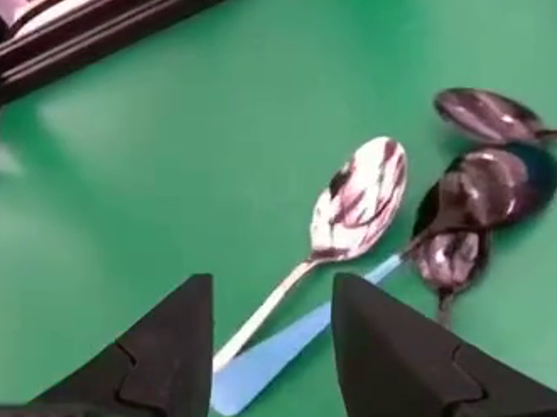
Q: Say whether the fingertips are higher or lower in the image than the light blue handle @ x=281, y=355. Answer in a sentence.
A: The fingertips are higher in the image.
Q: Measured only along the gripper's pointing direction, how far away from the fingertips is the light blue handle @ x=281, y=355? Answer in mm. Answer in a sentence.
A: The along-axis distance from the fingertips to the light blue handle @ x=281, y=355 works out to 113 mm.
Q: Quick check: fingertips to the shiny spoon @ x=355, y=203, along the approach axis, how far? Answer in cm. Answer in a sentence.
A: Along where the gripper points, the separation between its tips and the shiny spoon @ x=355, y=203 is 15.0 cm.
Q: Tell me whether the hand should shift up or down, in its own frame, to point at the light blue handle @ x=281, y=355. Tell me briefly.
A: You'd move down.
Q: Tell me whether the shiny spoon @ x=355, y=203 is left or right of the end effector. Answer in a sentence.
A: Relative to my fingers, the shiny spoon @ x=355, y=203 is on my right.
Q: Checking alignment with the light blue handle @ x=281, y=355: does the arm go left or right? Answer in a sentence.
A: To center on the light blue handle @ x=281, y=355, the arm must translate right.
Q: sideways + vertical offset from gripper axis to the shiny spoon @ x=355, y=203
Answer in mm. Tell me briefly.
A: Shift 55 mm to the right and 35 mm down.
